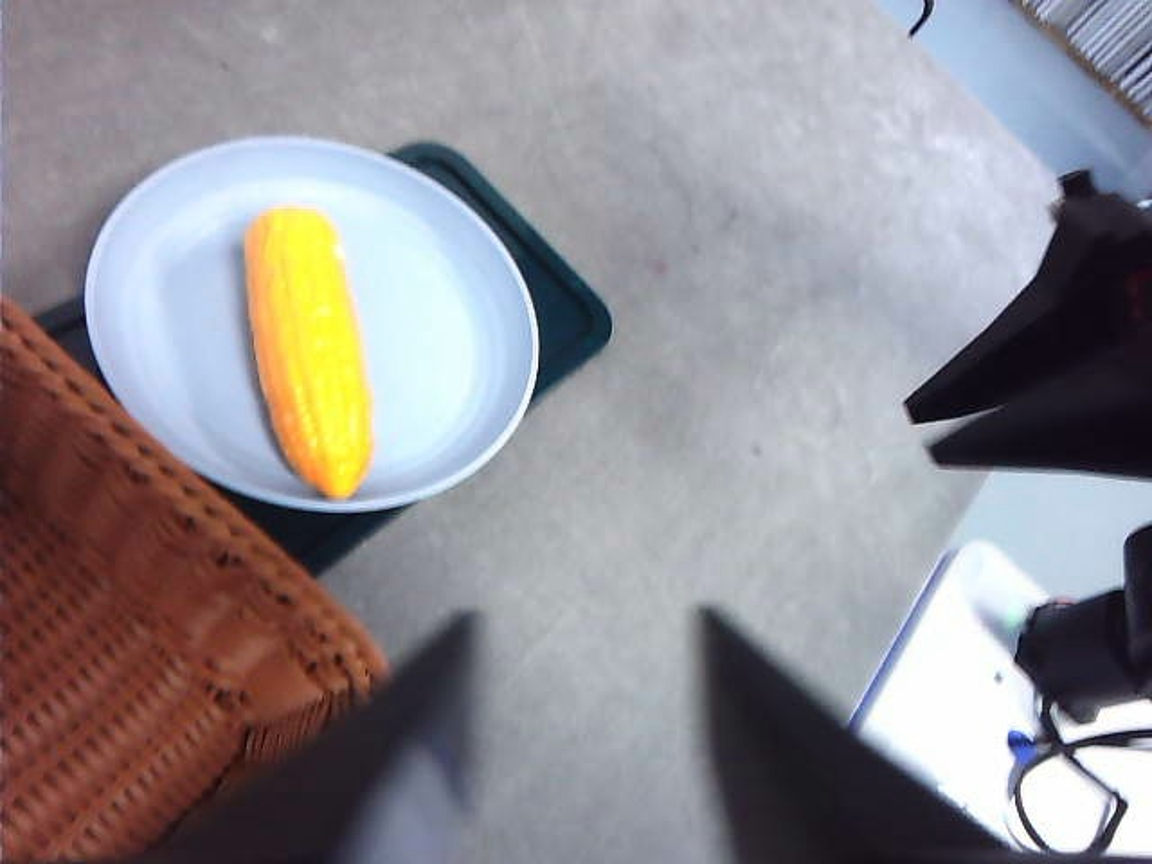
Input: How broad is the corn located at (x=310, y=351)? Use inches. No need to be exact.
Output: 2 inches
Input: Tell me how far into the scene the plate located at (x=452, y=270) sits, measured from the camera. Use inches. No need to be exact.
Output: 18 inches
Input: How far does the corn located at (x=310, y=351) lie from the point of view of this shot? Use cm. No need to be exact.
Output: 37 centimeters
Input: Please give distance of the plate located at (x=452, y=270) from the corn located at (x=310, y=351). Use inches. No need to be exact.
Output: 5 inches
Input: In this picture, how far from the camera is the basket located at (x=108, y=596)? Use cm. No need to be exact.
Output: 31 centimeters
